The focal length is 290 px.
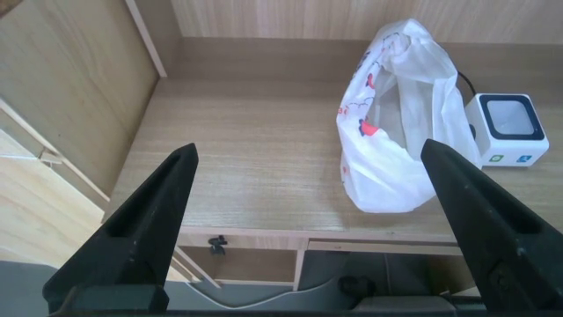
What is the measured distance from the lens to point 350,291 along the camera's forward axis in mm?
1048

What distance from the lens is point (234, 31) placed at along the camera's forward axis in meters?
0.687

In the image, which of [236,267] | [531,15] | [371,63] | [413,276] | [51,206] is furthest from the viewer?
[413,276]

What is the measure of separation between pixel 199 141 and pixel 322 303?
790 millimetres

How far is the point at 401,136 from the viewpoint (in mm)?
537

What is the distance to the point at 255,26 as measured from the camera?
677mm

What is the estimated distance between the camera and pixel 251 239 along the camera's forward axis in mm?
521

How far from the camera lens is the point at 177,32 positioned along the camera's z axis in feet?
2.205

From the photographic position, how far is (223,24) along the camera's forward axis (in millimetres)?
673

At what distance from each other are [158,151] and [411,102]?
0.471 meters

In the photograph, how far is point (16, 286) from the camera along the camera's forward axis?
1.112 meters

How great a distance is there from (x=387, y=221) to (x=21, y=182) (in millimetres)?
558

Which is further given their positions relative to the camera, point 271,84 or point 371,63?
point 271,84

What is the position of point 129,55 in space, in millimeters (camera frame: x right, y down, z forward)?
(-273, -197, 531)

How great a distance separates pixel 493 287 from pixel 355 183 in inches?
12.49

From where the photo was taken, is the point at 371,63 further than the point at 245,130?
No

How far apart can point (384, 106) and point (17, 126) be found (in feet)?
1.865

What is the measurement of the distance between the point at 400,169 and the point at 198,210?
0.983 feet

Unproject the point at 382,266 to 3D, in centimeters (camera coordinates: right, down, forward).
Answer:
(38.3, 38.3, 110.3)

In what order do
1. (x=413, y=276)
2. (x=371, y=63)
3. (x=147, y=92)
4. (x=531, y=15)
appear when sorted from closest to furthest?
1. (x=371, y=63)
2. (x=147, y=92)
3. (x=531, y=15)
4. (x=413, y=276)

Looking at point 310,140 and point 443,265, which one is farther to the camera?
point 443,265

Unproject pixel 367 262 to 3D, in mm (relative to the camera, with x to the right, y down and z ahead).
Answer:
(329, 373, 1111)

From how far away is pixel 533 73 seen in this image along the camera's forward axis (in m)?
0.643
